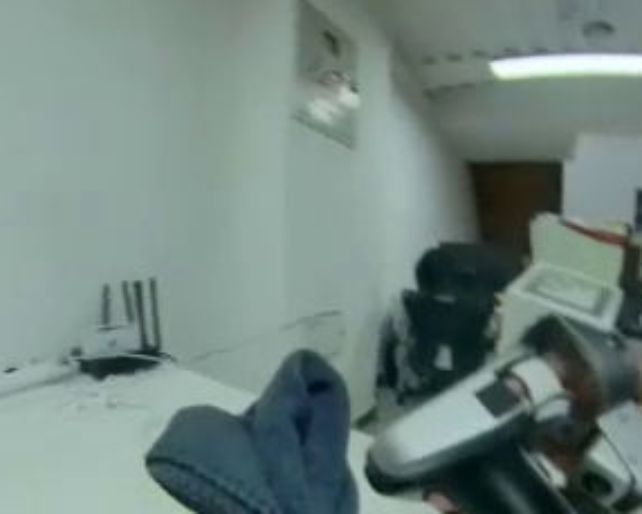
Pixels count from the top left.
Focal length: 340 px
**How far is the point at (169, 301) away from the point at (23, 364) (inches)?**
19.9 inches

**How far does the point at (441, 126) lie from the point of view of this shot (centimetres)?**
343.9 centimetres

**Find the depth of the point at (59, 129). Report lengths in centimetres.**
80.8 centimetres

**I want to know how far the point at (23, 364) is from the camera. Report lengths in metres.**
0.664 metres

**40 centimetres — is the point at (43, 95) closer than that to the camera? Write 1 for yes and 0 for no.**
0

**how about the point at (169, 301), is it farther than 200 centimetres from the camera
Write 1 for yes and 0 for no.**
0

